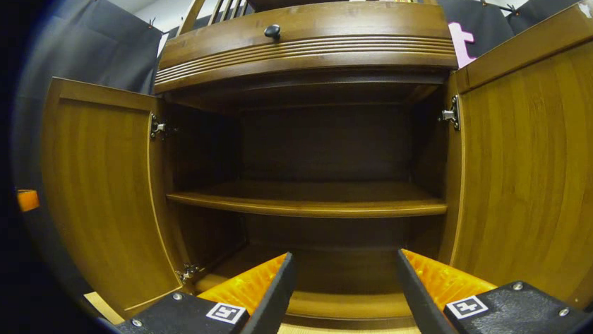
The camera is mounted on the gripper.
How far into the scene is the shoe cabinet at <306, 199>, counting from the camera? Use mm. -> 439 millimetres
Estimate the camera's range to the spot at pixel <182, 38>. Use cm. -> 39.0 centimetres
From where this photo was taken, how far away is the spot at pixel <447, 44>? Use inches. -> 9.6 inches
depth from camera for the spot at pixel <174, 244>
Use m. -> 0.461 metres
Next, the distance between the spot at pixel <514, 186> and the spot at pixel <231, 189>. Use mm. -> 568 millimetres
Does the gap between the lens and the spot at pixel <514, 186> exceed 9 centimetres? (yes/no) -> yes
